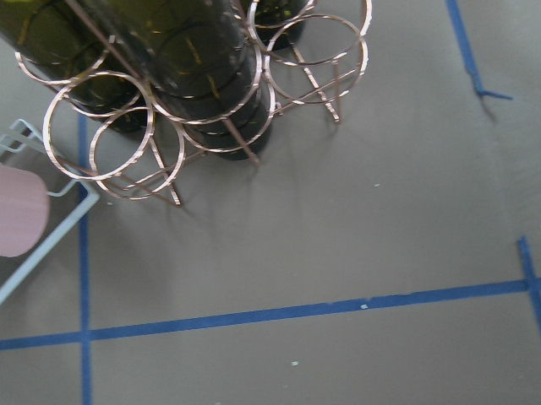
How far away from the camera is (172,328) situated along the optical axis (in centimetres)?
36.7

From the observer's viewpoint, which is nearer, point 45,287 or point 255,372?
point 255,372

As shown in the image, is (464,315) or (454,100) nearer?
(464,315)

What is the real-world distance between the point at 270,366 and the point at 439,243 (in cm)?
18.4

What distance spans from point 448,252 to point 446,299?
0.039m

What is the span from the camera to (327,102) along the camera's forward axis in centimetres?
37.2

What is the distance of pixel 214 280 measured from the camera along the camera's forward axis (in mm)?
366

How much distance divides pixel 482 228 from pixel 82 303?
1.232 feet

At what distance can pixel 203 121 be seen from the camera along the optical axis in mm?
298

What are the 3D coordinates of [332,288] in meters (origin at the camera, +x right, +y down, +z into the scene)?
(0.055, 0.075, 0.349)

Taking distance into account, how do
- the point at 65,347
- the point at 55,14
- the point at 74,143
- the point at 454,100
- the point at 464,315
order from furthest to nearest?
1. the point at 74,143
2. the point at 65,347
3. the point at 454,100
4. the point at 464,315
5. the point at 55,14

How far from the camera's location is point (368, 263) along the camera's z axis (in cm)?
34.8

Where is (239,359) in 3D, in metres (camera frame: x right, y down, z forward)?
(-0.028, 0.140, 0.354)

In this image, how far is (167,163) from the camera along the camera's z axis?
15.32 inches

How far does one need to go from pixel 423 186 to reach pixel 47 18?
1.052ft

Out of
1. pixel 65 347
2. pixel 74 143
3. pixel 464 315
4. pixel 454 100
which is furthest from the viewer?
pixel 74 143

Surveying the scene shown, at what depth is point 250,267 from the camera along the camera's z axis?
1.190ft

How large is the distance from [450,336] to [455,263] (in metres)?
0.061

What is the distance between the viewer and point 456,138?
350 millimetres

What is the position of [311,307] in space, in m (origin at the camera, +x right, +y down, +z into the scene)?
(0.036, 0.092, 0.350)

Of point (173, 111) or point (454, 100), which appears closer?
point (173, 111)

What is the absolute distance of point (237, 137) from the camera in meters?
0.325

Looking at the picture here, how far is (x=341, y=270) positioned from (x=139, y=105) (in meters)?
0.241
